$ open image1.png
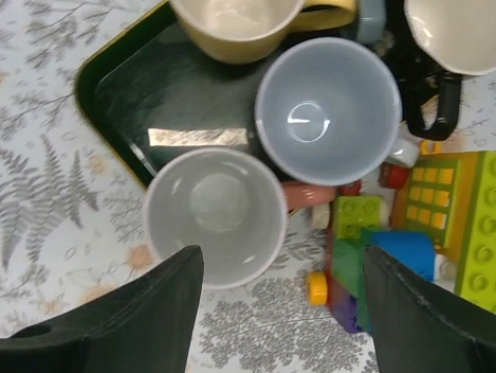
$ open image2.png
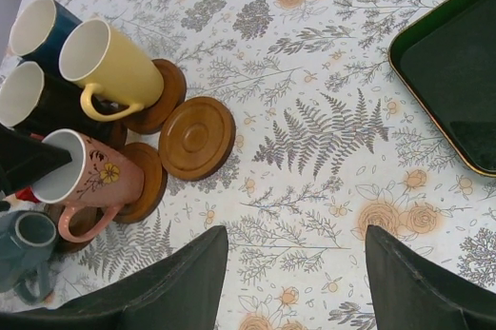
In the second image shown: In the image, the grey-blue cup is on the left.
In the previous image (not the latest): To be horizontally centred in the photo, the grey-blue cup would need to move left.
